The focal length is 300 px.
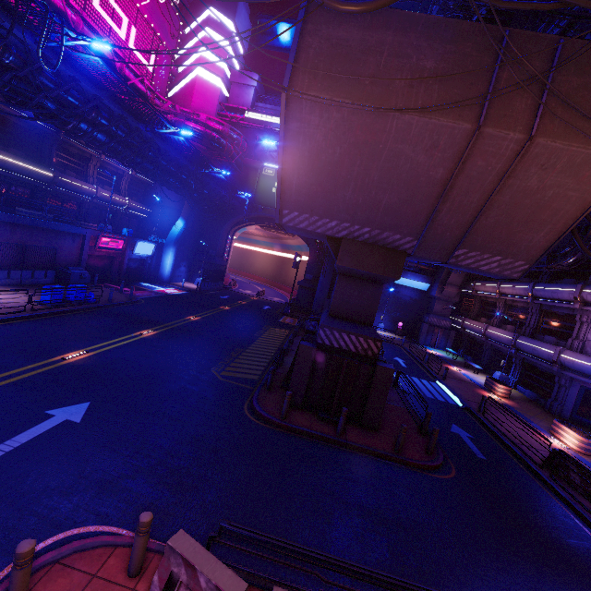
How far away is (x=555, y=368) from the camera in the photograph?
21.1 metres

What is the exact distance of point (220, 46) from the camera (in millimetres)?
6836

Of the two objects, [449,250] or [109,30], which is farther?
[109,30]

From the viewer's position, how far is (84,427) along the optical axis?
28.1 feet

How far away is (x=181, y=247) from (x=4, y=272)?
2006 centimetres

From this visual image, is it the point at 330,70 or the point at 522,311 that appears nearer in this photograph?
the point at 330,70

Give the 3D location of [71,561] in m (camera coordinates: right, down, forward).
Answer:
(-3.80, 4.53, 5.02)

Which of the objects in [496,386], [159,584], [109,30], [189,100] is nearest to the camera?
[159,584]

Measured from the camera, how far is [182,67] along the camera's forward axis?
40.1 m

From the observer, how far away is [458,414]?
17.0m

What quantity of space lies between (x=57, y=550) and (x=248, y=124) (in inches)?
1833

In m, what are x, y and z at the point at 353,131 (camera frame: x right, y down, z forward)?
(1.82, -5.17, 9.31)

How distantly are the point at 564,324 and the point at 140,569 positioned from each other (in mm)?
29392

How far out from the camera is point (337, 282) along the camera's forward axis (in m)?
12.9

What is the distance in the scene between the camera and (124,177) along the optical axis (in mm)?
35969

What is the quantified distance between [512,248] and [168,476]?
43.8 ft

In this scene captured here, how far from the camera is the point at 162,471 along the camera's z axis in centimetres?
767

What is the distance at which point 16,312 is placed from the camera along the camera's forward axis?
15.2m

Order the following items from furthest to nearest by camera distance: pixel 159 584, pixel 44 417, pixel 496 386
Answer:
pixel 496 386
pixel 44 417
pixel 159 584

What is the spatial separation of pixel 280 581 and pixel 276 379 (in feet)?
32.8

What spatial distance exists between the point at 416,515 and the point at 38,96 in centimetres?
2362

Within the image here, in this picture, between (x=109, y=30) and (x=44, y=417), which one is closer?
(x=44, y=417)

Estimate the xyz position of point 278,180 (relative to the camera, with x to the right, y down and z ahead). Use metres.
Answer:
(-0.64, -4.33, 11.12)
